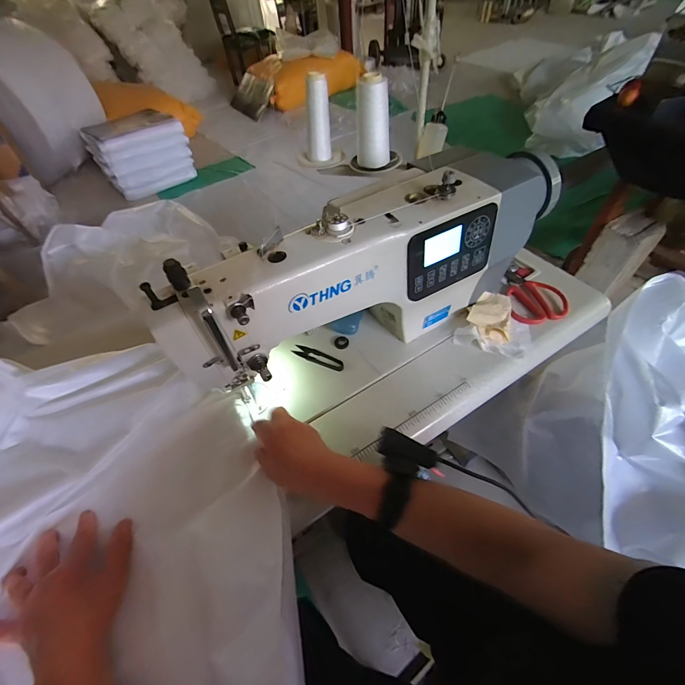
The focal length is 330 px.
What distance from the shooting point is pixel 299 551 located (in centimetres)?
100.5

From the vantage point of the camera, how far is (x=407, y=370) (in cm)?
54.5

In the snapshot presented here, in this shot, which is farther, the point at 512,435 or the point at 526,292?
the point at 512,435

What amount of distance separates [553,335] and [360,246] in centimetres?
39.9

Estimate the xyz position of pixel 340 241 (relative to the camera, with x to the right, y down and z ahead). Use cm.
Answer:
(-0.3, -11.9, 39.7)

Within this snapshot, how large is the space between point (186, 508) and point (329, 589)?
801 mm

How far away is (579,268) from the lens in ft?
4.778

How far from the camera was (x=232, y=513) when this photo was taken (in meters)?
0.375

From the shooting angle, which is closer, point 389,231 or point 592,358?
point 389,231

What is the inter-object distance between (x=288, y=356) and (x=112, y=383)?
25.6 centimetres

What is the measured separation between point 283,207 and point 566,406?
2.454 metres

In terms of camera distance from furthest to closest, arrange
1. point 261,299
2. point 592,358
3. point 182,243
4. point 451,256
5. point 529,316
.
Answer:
point 182,243 > point 592,358 > point 529,316 > point 451,256 > point 261,299

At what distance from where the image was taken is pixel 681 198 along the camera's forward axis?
3.862 feet

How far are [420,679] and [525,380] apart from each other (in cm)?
59.5

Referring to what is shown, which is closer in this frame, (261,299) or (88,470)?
(261,299)

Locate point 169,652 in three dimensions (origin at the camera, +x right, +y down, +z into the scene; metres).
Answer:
(-0.167, 0.299, 0.322)

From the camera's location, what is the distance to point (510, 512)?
34.7cm

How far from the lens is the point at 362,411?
51.0 centimetres

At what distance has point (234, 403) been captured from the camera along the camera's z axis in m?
0.517

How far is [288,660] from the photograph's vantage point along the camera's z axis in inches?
14.38

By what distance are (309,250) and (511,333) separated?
38.8 cm

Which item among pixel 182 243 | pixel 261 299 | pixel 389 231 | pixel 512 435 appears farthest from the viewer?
pixel 182 243

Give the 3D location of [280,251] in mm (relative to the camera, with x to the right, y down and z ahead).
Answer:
(-72, -106, 389)
